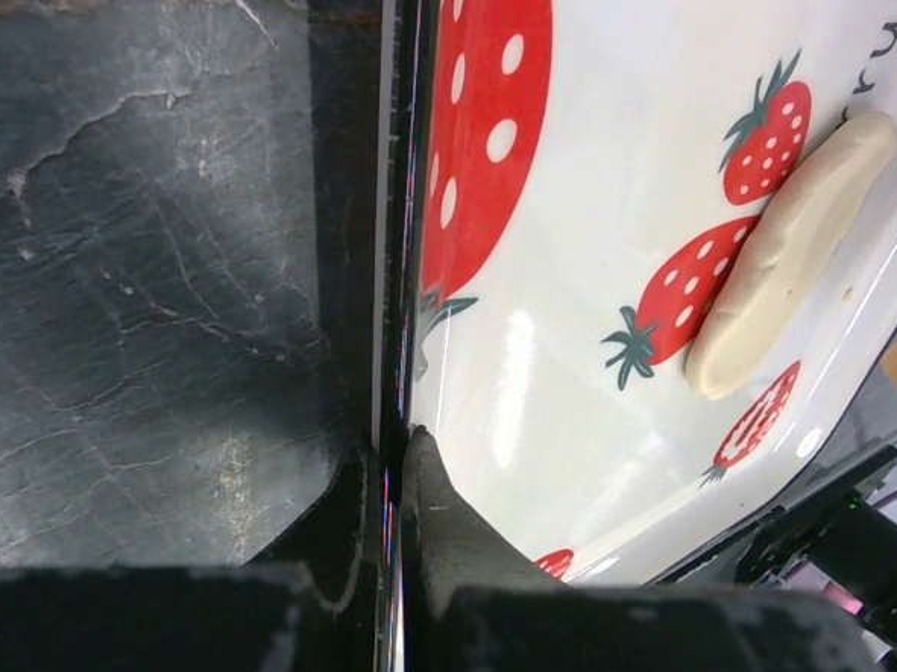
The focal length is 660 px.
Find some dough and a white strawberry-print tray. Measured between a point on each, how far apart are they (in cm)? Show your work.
Dough: at (809, 216), depth ≈ 18.9 cm
White strawberry-print tray: at (630, 113), depth ≈ 13.5 cm
Offset across the image ≈ 7.1 cm
Depth offset = 18.9 − 13.5 = 5.4 cm
Total distance = √(offset across the image² + depth offset²) = √(7.1² + 5.4²) = 8.9 cm
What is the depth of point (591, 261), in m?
0.158
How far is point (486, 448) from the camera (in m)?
0.181
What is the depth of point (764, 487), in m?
0.382
